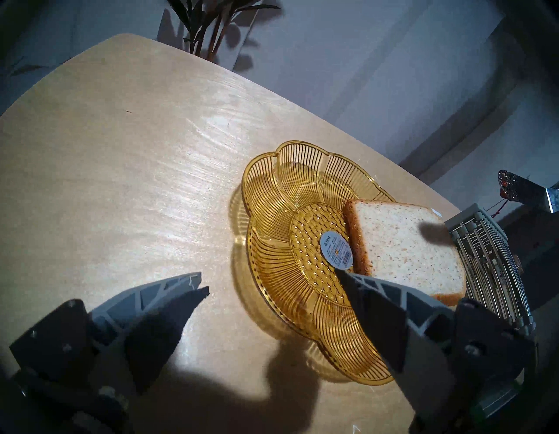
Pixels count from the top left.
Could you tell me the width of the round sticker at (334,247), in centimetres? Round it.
4 cm.

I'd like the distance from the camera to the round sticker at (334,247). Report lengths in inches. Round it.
8 in.

